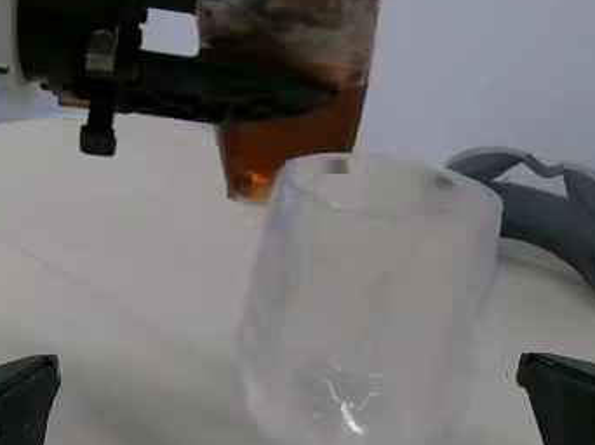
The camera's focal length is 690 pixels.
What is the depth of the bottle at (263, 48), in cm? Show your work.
True size: about 5.7 cm
Edge pixels: (200, 48), (373, 48)
Size in pixels = 373 - 200 = 173 px
Depth = focal length * true size / size in pixels = 690 * 5.7 / 173 = 22.7 cm
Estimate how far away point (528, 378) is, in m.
0.102
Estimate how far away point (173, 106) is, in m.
0.231
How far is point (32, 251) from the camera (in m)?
0.505
